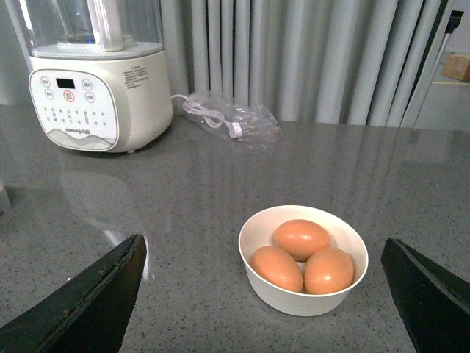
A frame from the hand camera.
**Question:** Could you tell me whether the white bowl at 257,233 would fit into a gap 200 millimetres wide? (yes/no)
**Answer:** Yes

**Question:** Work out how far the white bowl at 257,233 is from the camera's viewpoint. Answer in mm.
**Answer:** 304 millimetres

